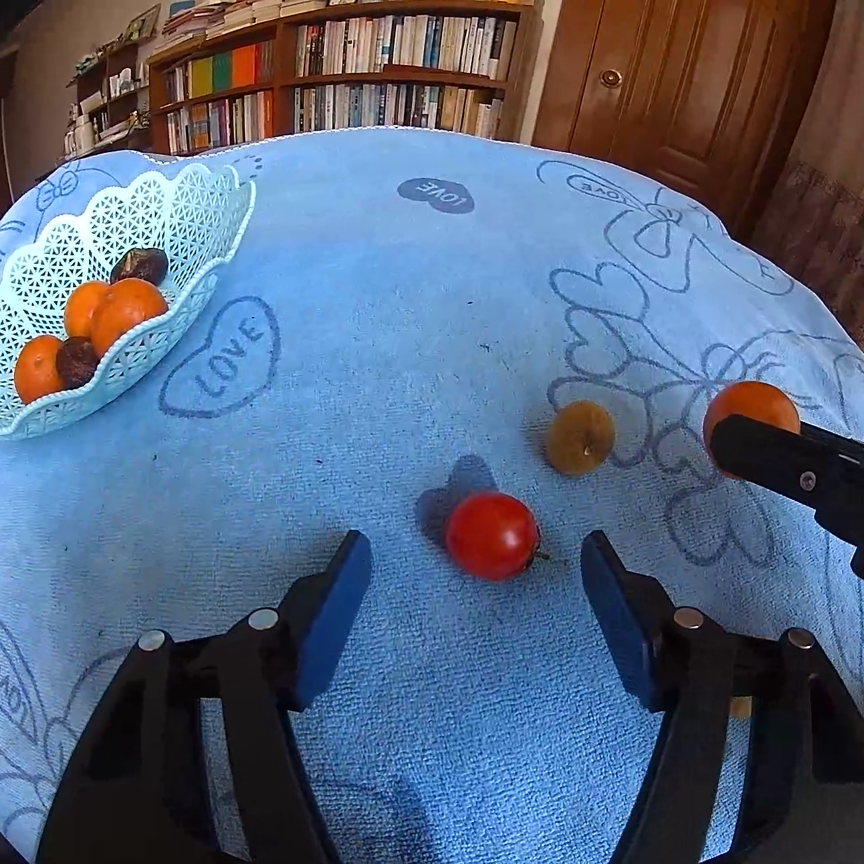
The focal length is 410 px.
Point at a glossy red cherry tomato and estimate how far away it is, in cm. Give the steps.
Location: (491, 535)
Endpoints: (447, 521), (536, 551)
Size in pixels = √((536 - 447)² + (551 - 521)²) = 94 px
Real size ≈ 2.8 cm
Depth = focal length × real size / size in pixels = 410 × 2.8 / 94 = 12.2 cm
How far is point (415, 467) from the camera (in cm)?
14.6
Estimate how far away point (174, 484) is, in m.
0.12
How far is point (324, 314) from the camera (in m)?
0.19
